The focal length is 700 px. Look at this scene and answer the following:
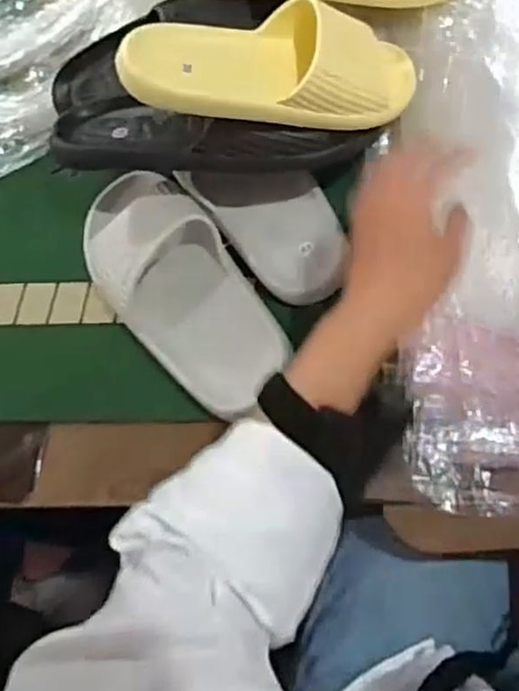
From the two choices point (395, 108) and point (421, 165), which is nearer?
point (421, 165)

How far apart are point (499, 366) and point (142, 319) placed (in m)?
0.293

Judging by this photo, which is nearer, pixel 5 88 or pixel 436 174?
pixel 436 174

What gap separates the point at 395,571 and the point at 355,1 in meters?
0.479

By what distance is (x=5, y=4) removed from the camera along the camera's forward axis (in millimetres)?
745

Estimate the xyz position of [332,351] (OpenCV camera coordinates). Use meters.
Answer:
(0.046, 0.001, 0.433)

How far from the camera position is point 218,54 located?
522 millimetres

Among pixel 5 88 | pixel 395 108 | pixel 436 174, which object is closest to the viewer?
pixel 436 174

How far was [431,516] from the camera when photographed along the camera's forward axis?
0.538 m

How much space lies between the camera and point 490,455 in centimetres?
52.6

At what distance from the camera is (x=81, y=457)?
0.609 metres

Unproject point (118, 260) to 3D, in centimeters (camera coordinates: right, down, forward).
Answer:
(-11.1, -7.4, 59.2)

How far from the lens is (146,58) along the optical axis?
19.86 inches

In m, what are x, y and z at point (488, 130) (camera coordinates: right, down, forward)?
(0.187, -0.175, 0.527)

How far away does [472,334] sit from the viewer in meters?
0.502

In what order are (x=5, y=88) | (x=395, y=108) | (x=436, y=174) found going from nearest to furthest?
(x=436, y=174) → (x=395, y=108) → (x=5, y=88)

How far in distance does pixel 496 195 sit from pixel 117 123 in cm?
33.2

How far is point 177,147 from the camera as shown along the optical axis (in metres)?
0.562

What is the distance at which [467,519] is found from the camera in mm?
534

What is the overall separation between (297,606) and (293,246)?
27.8 cm

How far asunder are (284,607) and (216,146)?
1.076ft

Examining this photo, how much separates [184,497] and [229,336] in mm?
188
